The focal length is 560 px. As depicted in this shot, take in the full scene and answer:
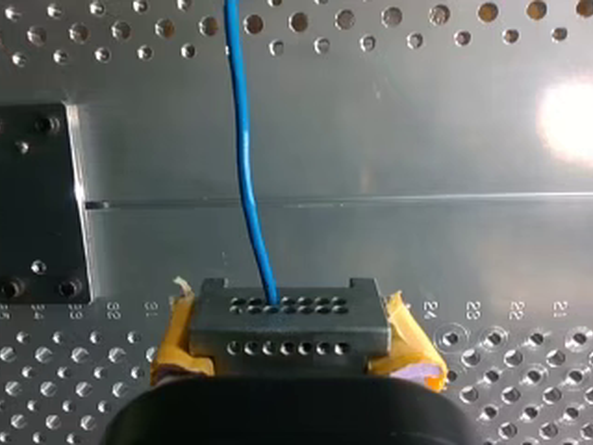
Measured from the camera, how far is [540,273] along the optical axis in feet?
0.874

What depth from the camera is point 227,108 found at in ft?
0.847

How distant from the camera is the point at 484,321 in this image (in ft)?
0.897

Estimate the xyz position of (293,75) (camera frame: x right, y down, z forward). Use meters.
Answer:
(-0.001, -0.066, 0.253)

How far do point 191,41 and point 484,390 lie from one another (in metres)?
0.219

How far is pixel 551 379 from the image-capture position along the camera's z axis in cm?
27.8

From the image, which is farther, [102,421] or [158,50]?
[102,421]

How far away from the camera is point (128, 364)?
290 mm

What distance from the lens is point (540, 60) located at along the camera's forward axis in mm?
246

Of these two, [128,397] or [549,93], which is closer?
[549,93]

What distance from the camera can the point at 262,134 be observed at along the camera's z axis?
0.853 ft

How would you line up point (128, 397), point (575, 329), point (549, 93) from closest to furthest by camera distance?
point (549, 93) → point (575, 329) → point (128, 397)

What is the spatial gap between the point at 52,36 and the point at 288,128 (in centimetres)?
11.5

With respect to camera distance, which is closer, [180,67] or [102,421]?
[180,67]

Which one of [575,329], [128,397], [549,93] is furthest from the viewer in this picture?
[128,397]

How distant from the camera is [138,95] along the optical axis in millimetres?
259

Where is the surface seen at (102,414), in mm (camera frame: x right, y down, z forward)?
(-105, 104, 297)

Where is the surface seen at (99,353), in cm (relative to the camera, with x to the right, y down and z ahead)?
(-10.4, 6.9, 29.0)

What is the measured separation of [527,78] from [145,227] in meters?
0.188

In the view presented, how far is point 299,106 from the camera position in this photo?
25.6cm

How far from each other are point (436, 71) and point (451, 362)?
14.0cm

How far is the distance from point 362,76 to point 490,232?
9.3cm

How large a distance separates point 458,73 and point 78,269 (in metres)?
0.202
